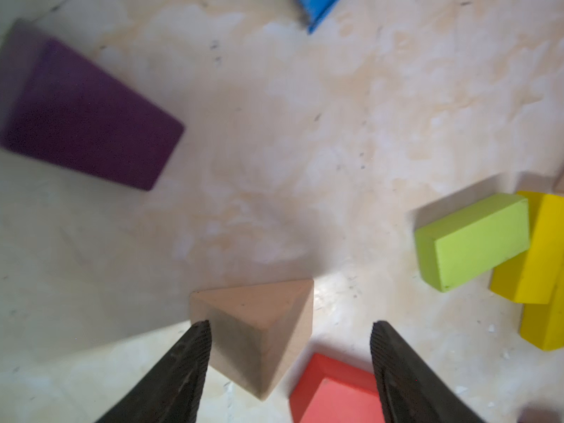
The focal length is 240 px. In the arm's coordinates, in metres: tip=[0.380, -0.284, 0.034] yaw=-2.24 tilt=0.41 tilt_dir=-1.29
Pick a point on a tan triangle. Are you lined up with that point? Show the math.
Tan triangle: at (257, 329)
Spot straight below the gripper: (288, 336)
Offset right in the picture ≈ -0.014 m
Offset up in the picture ≈ 0.011 m
Picture right, in the arm's axes = (cos(yaw), sin(yaw)) = (cos(-2.24), sin(-2.24)) = (-0.620, -0.784)
Picture up, in the arm's axes = (-sin(yaw), cos(yaw)) = (0.784, -0.620)
Move = offset right * picture right + offset up * picture up = -0.014 * (-0.620, -0.784) + 0.011 * (0.784, -0.620) = (0.017, 0.004) m
Target = tip + move = (0.380, -0.284) + (0.017, 0.004) = (0.397, -0.280) m
Distance to move = sqrt(0.017^2 + 0.004^2) = 0.017 m
Lined up (within 0.02 m)? 0.017 < 0.02, so yes
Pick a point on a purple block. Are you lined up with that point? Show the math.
Purple block: at (81, 121)
Spot straight below the gripper: (288, 336)
Offset right in the picture ≈ -0.061 m
Offset up in the picture ≈ 0.075 m
Picture right, in the arm's axes = (cos(yaw), sin(yaw)) = (cos(-2.24), sin(-2.24)) = (-0.620, -0.784)
Picture up, in the arm's axes = (-sin(yaw), cos(yaw)) = (0.784, -0.620)
Move = offset right * picture right + offset up * picture up = -0.061 * (-0.620, -0.784) + 0.075 * (0.784, -0.620) = (0.097, 0.001) m
Target = tip + move = (0.380, -0.284) + (0.097, 0.001) = (0.477, -0.283) m
Distance to move = sqrt(0.097^2 + 0.001^2) = 0.097 m
Lined up (within 0.02 m)? 0.097 >= 0.02, so no
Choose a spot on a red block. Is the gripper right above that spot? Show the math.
Red block: at (335, 396)
Spot straight below the gripper: (288, 336)
Offset right in the picture ≈ 0.026 m
Offset up in the picture ≈ -0.041 m
Picture right, in the arm's axes = (cos(yaw), sin(yaw)) = (cos(-2.24), sin(-2.24)) = (-0.620, -0.784)
Picture up, in the arm's axes = (-sin(yaw), cos(yaw)) = (0.784, -0.620)
Move = offset right * picture right + offset up * picture up = 0.026 * (-0.620, -0.784) + (-0.041) * (0.784, -0.620) = (-0.048, 0.005) m
Target = tip + move = (0.380, -0.284) + (-0.048, 0.005) = (0.332, -0.279) m
Distance to move = sqrt((-0.048)^2 + 0.005^2) = 0.048 m
Lined up (within 0.02 m)? 0.048 >= 0.02, so no
